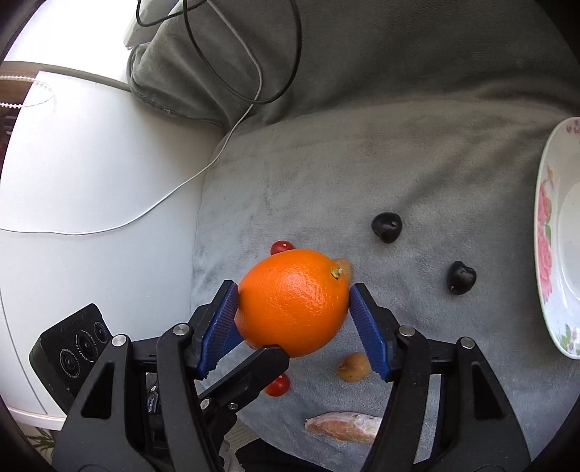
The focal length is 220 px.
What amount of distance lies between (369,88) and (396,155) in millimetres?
93

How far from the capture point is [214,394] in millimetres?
81

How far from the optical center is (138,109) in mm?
261

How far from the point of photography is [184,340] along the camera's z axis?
69 millimetres

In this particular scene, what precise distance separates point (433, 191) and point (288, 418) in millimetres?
293

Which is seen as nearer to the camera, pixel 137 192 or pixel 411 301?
pixel 411 301

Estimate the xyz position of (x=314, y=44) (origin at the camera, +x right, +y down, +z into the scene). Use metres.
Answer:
(0.022, -0.173, 0.157)

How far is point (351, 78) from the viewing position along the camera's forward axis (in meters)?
0.193

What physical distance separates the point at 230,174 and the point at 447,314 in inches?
12.64

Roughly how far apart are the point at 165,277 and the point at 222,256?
131 millimetres

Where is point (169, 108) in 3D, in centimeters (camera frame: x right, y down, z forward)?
(-19.0, -18.9, 27.6)

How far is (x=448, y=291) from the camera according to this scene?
13.5cm

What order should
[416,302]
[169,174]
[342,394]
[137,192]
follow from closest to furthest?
[416,302], [342,394], [137,192], [169,174]

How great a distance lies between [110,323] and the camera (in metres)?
0.255

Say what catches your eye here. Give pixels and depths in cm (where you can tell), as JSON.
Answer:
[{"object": "peeled citrus segment", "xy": [344, 421]}, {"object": "small brownish fruit", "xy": [353, 367], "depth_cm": 15.4}, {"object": "flowered plate", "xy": [551, 254]}, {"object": "grey plush blanket", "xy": [417, 163], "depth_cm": 15.9}]

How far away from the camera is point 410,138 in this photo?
16.3 centimetres

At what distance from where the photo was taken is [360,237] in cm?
18.9

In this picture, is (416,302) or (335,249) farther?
(335,249)
